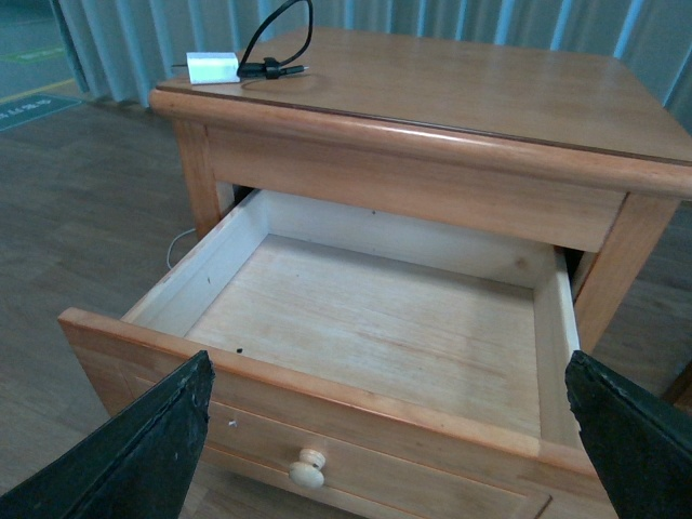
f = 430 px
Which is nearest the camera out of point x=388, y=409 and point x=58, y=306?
Point x=388, y=409, by the look of it.

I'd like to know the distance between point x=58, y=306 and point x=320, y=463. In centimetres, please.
About 81.6 centimetres.

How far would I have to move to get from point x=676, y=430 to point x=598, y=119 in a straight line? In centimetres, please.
38.2 centimetres or so.

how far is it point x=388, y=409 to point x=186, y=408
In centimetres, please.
My estimate is 17.4 centimetres.

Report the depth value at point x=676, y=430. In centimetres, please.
7.1 centimetres.

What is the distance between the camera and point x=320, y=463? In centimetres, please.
28.0 centimetres, roughly.

